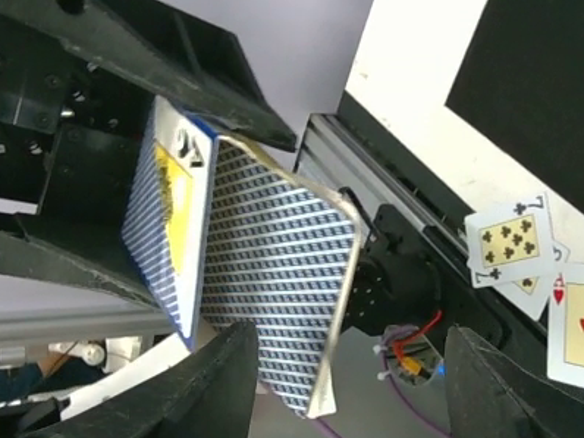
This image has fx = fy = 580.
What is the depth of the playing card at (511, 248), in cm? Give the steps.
Real size ≈ 6.2 cm
Opposite edges: (502, 205), (518, 280)
Size in pixels = √((518 - 502)² + (280 - 205)²) = 77 px
Distance from the camera = focal length × real size / size in pixels = 580 × 6.2 / 77 = 46.7 cm
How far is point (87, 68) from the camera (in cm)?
21.7
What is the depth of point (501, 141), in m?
0.467
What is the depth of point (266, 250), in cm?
17.7
